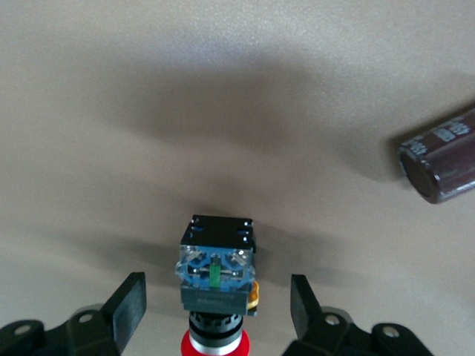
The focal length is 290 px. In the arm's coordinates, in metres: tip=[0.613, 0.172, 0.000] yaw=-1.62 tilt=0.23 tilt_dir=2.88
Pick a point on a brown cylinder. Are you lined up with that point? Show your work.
Brown cylinder: pixel (441, 164)
Going straight down, the gripper lands at: (220, 283)
Error right in the image ≈ 0.092 m
Error up in the image ≈ 0.078 m
Image right, in the arm's axes = (cos(yaw), sin(yaw)) = (cos(-1.62), sin(-1.62)) = (-0.049, -0.999)
Image up, in the arm's axes = (-sin(yaw), cos(yaw)) = (0.999, -0.049)
Move = error right · image right + error up · image up = 0.092 · (-0.049, -0.999) + 0.078 · (0.999, -0.049) = (0.073, -0.096) m
New position = tip + move = (0.613, 0.172) + (0.073, -0.096) = (0.686, 0.076) m
Length of the move = √(0.073² + (-0.096)²) = 0.121 m
Lined up (within 0.02 m)? 0.121 ≥ 0.02, so no
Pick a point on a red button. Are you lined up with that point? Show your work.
Red button: pixel (216, 277)
Going straight down, the gripper lands at: (220, 283)
Error right in the image ≈ 0.001 m
Error up in the image ≈ 0.023 m
Image right, in the arm's axes = (cos(yaw), sin(yaw)) = (cos(-1.62), sin(-1.62)) = (-0.049, -0.999)
Image up, in the arm's axes = (-sin(yaw), cos(yaw)) = (0.999, -0.049)
Move = error right · image right + error up · image up = 0.001 · (-0.049, -0.999) + 0.023 · (0.999, -0.049) = (0.023, -0.002) m
New position = tip + move = (0.613, 0.172) + (0.023, -0.002) = (0.636, 0.170) m
Length of the move = √(0.023² + (-0.002)²) = 0.023 m
Lined up (within 0.02 m)? 0.023 ≥ 0.02, so no
